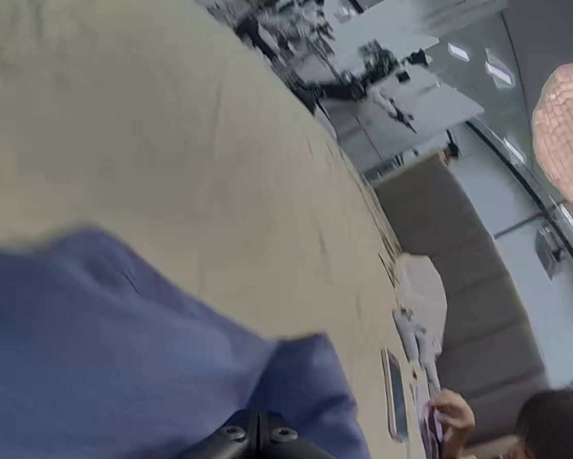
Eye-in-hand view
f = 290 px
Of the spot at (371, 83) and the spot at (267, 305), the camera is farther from the spot at (371, 83).
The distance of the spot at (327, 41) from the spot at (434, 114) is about 1.9m.
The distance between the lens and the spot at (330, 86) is 2.6m.
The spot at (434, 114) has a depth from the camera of 2.8m.
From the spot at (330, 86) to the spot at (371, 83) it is 0.4m.
